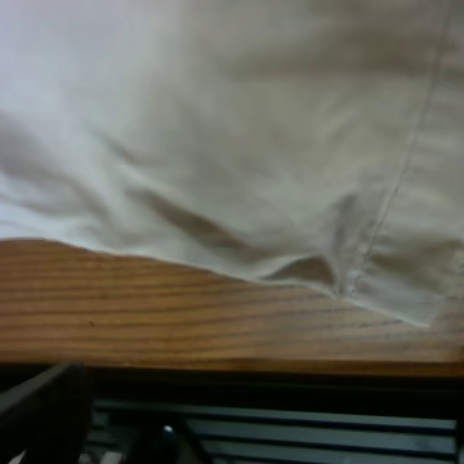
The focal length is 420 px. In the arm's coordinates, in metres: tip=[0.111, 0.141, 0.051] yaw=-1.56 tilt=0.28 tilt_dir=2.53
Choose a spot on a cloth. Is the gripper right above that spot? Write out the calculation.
Cloth: pixel (266, 141)
Going straight down, the gripper lands at: (316, 226)
Error right in the image ≈ -0.018 m
Error up in the image ≈ 0.029 m
Image right, in the arm's axes = (cos(yaw), sin(yaw)) = (cos(-1.56), sin(-1.56)) = (0.011, -1.000)
Image up, in the arm's axes = (-sin(yaw), cos(yaw)) = (1.000, 0.011)
Move = error right × image right + error up × image up = -0.018 × (0.011, -1.000) + 0.029 × (1.000, 0.011) = (0.029, 0.018) m
Target = tip + move = (0.111, 0.141) + (0.029, 0.018) = (0.140, 0.159) m
Length of the move = √(0.029² + 0.018²) = 0.034 m
Lined up (within 0.02 m)? 0.034 ≥ 0.02, so no
